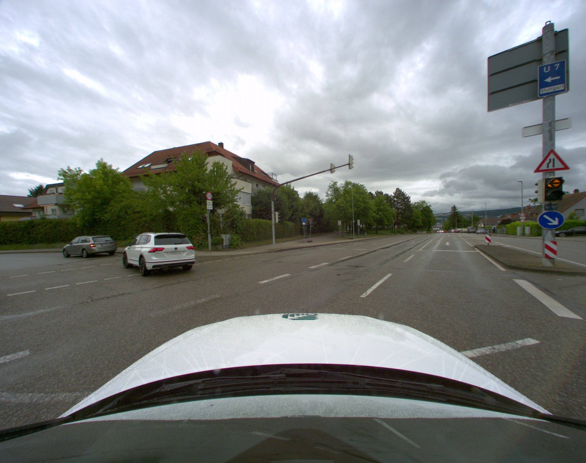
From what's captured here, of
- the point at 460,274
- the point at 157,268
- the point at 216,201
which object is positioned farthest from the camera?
the point at 216,201

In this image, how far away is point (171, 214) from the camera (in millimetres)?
18624

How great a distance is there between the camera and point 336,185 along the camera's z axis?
38.0 meters

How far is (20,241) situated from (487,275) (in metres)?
44.4

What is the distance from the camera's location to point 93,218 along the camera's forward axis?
2313 centimetres

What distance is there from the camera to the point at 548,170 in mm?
7260

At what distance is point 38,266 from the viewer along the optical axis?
11.2 metres

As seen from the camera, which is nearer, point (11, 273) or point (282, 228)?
point (11, 273)

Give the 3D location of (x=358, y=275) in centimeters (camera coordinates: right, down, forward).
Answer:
(202, 149, 721)

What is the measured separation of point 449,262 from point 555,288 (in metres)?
4.20

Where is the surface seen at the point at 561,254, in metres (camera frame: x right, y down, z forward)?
(13.51, 1.24, 11.20)

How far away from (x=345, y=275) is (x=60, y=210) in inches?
1828

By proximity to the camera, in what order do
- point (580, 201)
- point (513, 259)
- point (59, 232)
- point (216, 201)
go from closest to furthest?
point (513, 259), point (216, 201), point (59, 232), point (580, 201)

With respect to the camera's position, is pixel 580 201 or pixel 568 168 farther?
pixel 580 201

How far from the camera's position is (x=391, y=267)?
8.62 meters

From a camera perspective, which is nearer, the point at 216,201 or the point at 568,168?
the point at 568,168

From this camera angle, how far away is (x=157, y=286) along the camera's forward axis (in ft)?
25.6

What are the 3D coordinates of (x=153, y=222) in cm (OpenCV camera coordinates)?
(-1295, -73, 1981)

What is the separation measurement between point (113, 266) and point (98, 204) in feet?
57.6

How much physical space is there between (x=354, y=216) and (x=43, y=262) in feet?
130

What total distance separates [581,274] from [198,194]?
2335 cm

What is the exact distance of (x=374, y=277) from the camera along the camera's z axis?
688 cm

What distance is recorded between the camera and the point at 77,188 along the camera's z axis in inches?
856
